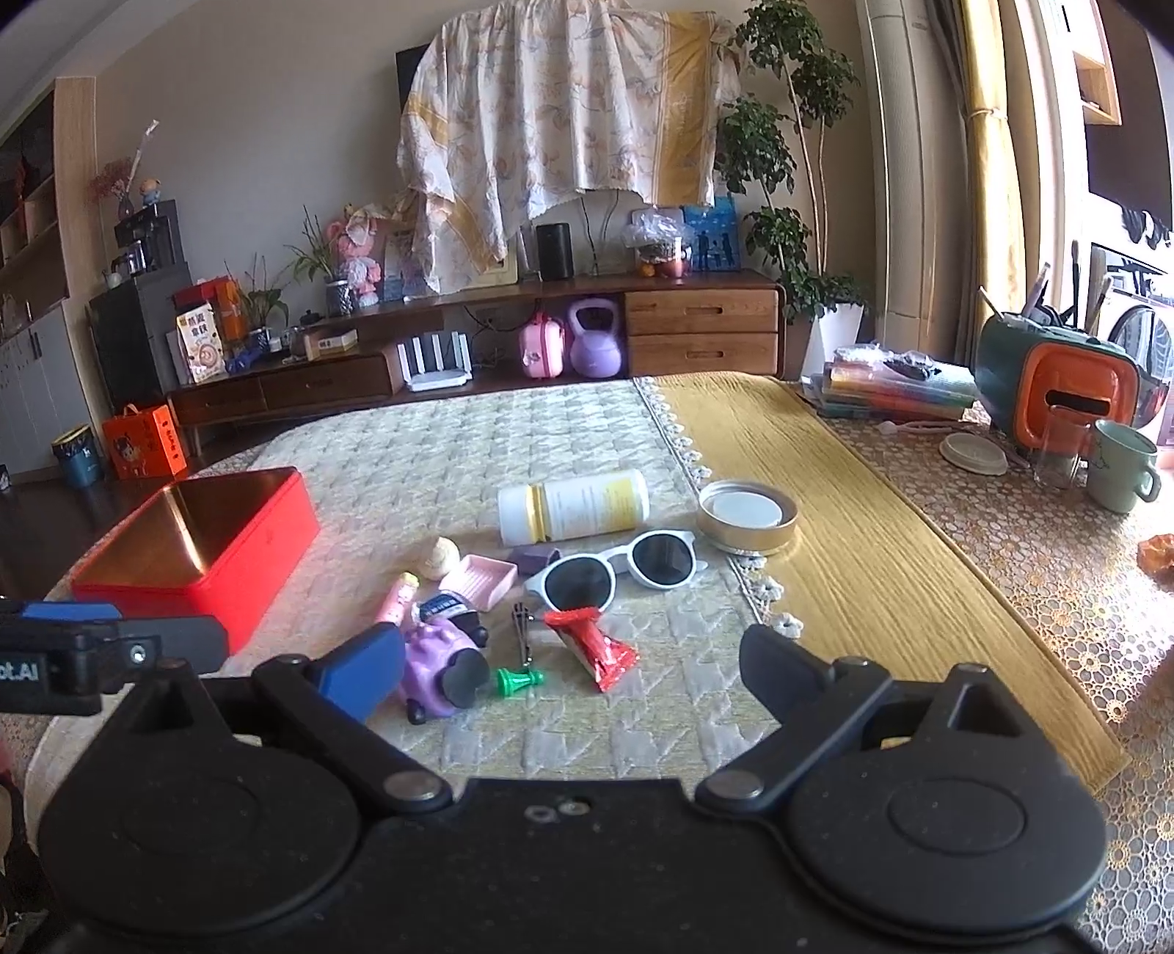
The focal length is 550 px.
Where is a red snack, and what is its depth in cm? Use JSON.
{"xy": [605, 657], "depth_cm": 28.9}
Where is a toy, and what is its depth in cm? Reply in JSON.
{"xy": [446, 671], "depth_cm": 25.9}
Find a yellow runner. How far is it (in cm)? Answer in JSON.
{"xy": [874, 581], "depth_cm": 33.6}
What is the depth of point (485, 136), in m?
1.58
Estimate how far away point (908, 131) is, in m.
1.19
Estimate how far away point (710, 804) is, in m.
0.05
